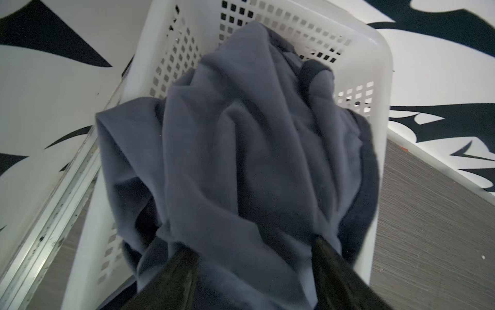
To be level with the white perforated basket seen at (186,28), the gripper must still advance 7 inches.
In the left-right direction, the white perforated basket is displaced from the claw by 3 inches left.
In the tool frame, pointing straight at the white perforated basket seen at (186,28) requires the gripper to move up.
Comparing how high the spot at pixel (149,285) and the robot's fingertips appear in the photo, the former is lower.
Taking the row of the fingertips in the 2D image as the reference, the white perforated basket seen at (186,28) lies above it.
